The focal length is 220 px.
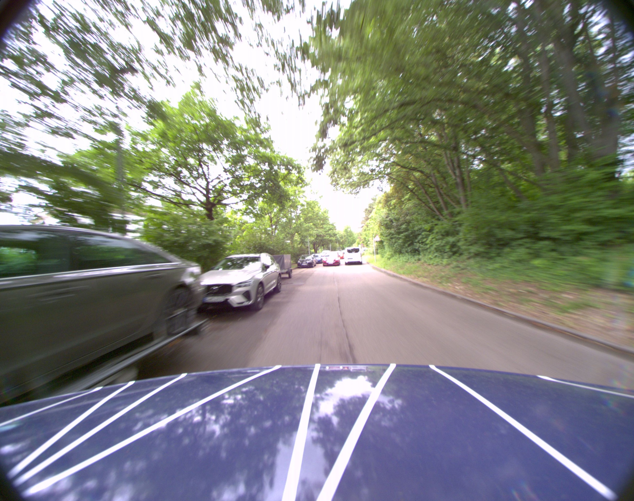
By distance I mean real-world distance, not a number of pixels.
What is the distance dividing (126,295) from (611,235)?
952 cm

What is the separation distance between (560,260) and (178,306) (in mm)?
9377

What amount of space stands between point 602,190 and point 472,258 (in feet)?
15.0

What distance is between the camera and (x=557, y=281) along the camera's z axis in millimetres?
5535

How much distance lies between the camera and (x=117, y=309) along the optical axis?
2229 mm

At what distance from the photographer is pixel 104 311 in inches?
82.6

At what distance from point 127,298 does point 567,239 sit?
30.2 feet

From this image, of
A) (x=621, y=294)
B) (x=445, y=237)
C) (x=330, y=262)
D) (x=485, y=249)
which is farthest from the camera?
(x=330, y=262)

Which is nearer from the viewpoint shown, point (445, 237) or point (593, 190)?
point (593, 190)

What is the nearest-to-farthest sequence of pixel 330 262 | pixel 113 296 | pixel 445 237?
pixel 113 296, pixel 445 237, pixel 330 262

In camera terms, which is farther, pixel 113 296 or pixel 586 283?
pixel 586 283

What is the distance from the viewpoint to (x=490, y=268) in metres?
8.12

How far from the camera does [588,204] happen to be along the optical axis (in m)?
6.03

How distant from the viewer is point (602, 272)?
4.96 m

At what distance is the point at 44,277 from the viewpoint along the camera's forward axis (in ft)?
5.86

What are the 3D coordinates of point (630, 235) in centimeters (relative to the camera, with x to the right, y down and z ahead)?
(705, -38, 502)

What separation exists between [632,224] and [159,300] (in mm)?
9075

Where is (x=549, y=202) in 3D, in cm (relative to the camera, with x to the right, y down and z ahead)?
(780, -169, 752)

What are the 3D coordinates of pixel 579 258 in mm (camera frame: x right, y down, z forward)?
(6752, 138, 5750)

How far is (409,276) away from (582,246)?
7.13 metres

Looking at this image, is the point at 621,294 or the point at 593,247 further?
the point at 593,247

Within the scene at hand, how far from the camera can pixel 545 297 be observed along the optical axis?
526 cm

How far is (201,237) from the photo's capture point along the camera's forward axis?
862 centimetres
